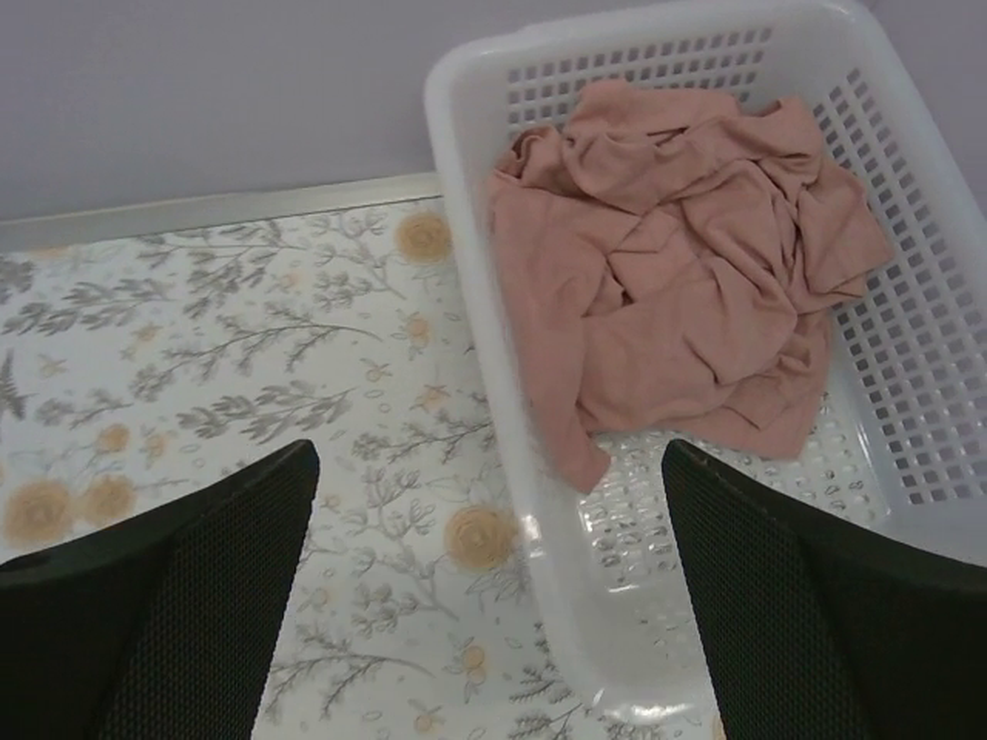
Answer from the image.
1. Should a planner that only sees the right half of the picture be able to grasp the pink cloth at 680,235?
yes
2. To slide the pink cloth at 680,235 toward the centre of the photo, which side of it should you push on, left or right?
right
